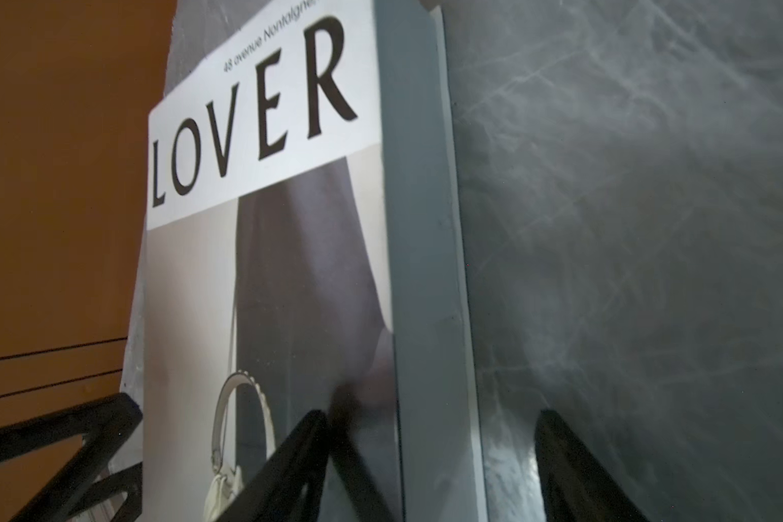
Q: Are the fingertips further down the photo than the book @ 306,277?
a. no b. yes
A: b.
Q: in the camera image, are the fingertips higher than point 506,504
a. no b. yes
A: b.
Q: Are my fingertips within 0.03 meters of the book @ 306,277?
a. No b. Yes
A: a.
